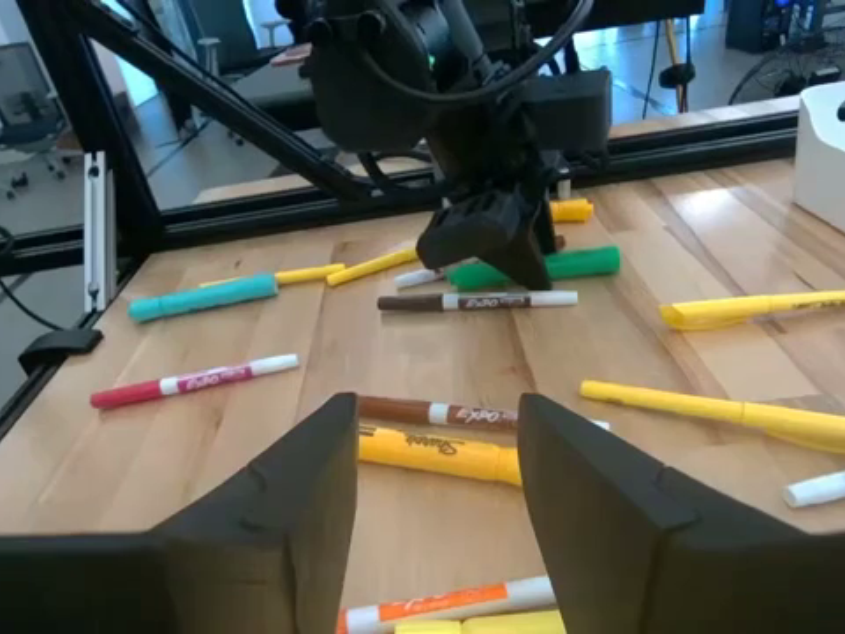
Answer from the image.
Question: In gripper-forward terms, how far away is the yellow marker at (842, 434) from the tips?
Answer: 11.7 cm

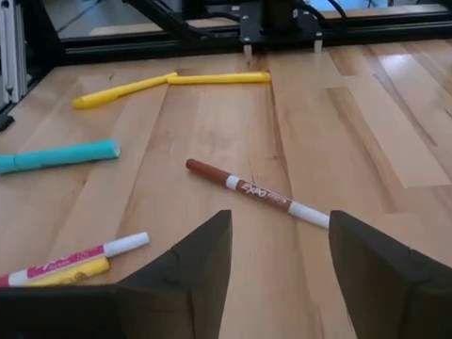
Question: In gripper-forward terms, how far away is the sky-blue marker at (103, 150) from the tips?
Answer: 18.3 cm

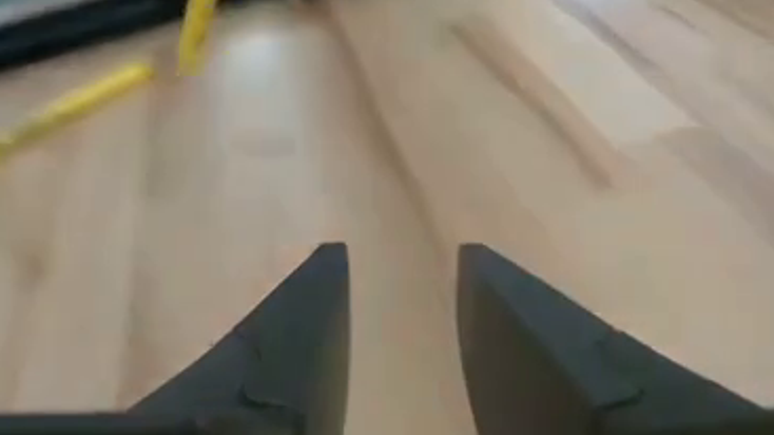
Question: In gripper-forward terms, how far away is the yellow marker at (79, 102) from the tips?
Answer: 35.3 cm

